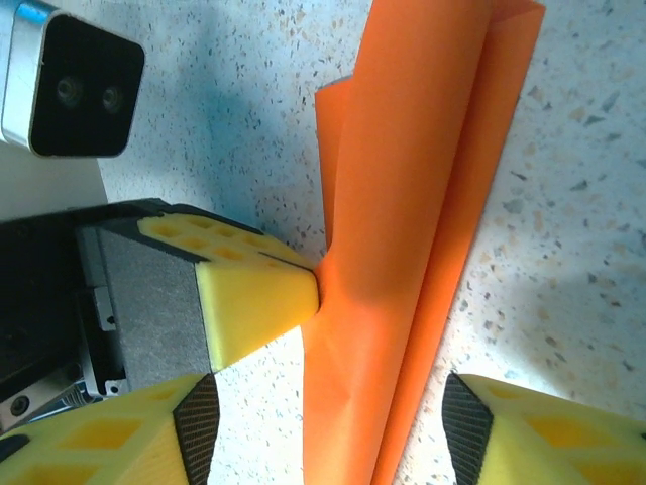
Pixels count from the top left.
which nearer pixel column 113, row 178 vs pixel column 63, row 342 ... pixel column 63, row 342
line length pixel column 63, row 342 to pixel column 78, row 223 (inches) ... 1.5
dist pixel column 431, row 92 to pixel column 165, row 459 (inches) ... 3.5
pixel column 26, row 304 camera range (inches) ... 4.5
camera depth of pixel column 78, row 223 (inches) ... 5.2
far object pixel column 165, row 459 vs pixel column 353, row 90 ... pixel column 353, row 90
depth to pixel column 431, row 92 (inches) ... 3.4
